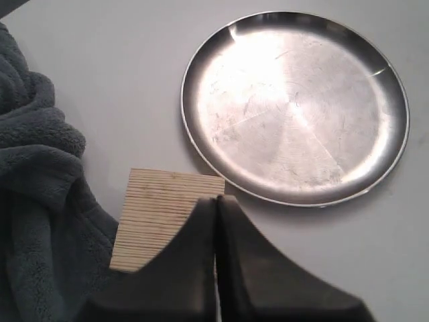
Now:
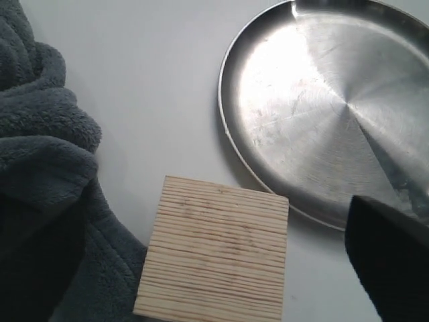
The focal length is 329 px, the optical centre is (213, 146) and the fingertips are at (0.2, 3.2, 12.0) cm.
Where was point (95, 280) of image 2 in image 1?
[85, 253]
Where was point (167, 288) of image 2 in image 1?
[134, 249]
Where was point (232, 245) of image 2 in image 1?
[182, 215]
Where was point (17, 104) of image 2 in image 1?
[16, 122]
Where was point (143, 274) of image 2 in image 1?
[116, 240]
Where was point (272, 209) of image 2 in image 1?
[212, 187]
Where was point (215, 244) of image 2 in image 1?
[169, 215]
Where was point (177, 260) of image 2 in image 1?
[141, 229]
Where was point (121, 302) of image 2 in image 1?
[104, 266]
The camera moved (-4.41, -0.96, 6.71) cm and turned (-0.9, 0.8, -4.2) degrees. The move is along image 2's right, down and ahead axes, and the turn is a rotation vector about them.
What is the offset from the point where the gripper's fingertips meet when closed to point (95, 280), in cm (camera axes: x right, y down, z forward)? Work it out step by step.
Match in image 1: (85, 253)
Lens distortion: small
With the camera's turn undone = (85, 253) rotated by (0.9, -0.8, 4.2) degrees = (73, 238)
Shift in y = 238 - 280 = -42 px
Pixels from centre = 238 - 146 = 92 px
Depth = (focal length * move down - pixels from centre * move ahead) / shift = (329 * (-0.96) - 92 * 6.71) / (-42) = (-315.84 - 617.32) / (-42) = -933.16 / (-42) = 22.2 cm
Right of the camera = (x - centre x) * depth / focal length = (95 - 213) * 22.2 / 329 = -8.0 cm
Down from the camera = (y - centre y) * depth / focal length = (280 - 146) * 22.2 / 329 = 9.0 cm
Offset = (right, down, depth) - fingertips = (-8.0, 9.0, 22.2) - (0.2, 3.2, 12.0) = (-8.2, 5.8, 10.2) cm
Is that point where the fingertips would close? no
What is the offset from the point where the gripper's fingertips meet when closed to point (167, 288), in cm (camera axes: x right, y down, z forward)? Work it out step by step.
Match in image 1: (134, 249)
Lens distortion: small
With the camera's turn undone = (134, 249) rotated by (0.9, -0.8, 4.2) degrees = (122, 238)
Shift in y = 238 - 288 = -50 px
Pixels from centre = 238 - 146 = 92 px
Depth = (focal length * move down - pixels from centre * move ahead) / shift = (329 * (-0.96) - 92 * 6.71) / (-50) = (-315.84 - 617.32) / (-50) = -933.16 / (-50) = 18.7 cm
Right of the camera = (x - centre x) * depth / focal length = (167 - 213) * 18.7 / 329 = -2.6 cm
Down from the camera = (y - centre y) * depth / focal length = (288 - 146) * 18.7 / 329 = 8.1 cm
Offset = (right, down, depth) - fingertips = (-2.6, 8.1, 18.7) - (0.2, 3.2, 12.0) = (-2.8, 4.9, 6.7) cm
Is that point where the fingertips would close? no
